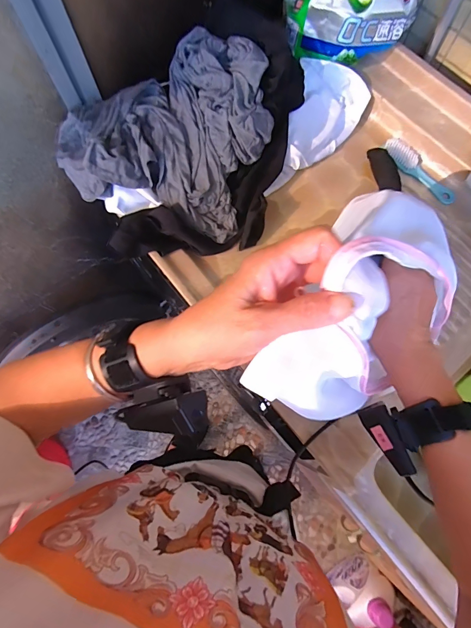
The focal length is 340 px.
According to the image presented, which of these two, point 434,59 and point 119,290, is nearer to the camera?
point 434,59

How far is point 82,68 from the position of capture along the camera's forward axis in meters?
0.506

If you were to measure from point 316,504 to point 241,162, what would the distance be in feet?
3.947

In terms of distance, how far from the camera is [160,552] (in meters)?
0.250

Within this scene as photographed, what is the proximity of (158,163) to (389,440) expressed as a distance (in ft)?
1.577

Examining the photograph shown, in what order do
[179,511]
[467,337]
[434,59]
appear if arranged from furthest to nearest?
[434,59] → [467,337] → [179,511]

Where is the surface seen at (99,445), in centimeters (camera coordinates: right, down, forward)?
(-51.6, 50.0, 130.8)

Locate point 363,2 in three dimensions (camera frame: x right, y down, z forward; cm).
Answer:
(20.9, -51.1, 56.4)

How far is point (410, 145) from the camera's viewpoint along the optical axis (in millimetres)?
652

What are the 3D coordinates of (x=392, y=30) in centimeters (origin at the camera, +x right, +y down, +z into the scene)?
(27.3, -49.3, 59.7)

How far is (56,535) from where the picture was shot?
0.224 m

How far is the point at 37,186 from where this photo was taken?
617 millimetres

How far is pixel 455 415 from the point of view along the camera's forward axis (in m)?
0.294

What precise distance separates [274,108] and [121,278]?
643 mm

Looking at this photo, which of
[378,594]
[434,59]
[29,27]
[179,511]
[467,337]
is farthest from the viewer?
[378,594]

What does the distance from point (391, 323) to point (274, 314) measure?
195mm

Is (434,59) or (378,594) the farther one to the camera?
(378,594)

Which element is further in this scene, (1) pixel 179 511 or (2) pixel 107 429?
(2) pixel 107 429

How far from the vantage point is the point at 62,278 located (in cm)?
84.5

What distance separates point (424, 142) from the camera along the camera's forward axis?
0.640m

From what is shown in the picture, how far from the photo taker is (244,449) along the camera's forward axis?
107.2 centimetres

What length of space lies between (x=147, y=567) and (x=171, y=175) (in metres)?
0.486

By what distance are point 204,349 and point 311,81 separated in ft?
2.010
